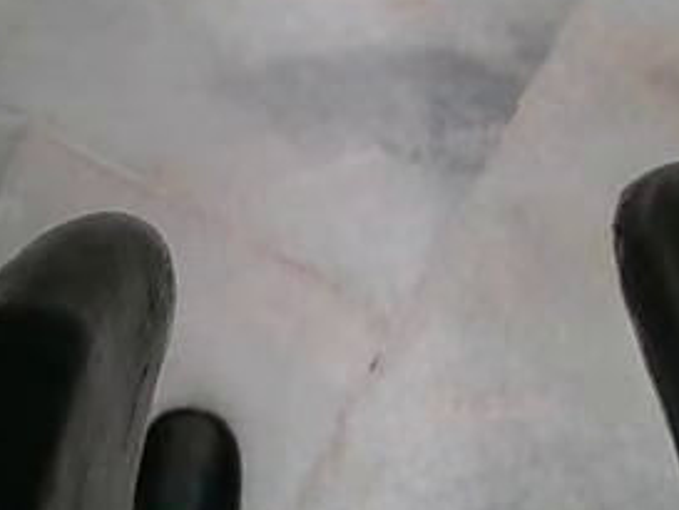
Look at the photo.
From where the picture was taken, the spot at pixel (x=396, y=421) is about 66 centimeters away.
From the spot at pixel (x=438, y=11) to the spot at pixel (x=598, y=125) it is 13 centimeters.
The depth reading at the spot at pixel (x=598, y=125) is 67 centimeters.
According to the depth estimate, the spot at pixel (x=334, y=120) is 65 centimeters from the camera.
